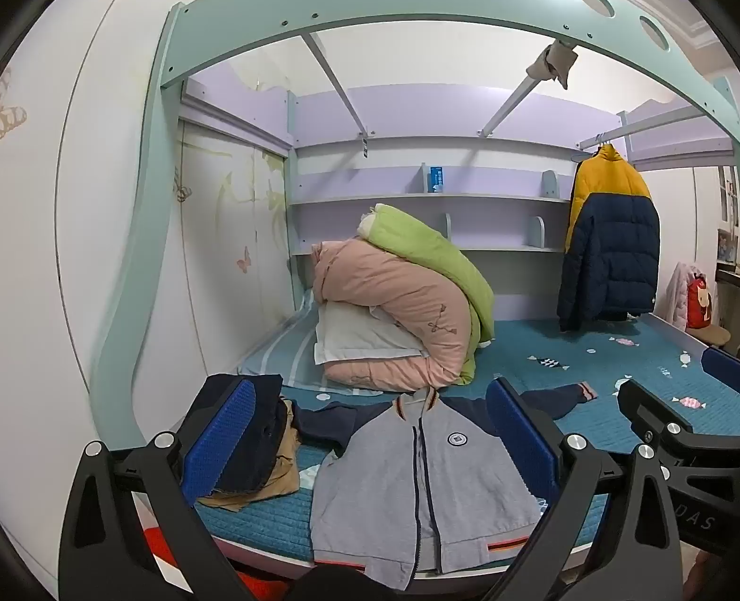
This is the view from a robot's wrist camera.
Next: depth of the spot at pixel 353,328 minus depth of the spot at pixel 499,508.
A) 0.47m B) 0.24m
A) 0.47m
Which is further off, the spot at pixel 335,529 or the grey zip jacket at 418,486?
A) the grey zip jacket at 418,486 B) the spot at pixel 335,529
A) the grey zip jacket at 418,486
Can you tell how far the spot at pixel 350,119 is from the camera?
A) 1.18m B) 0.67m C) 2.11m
A) 1.18m
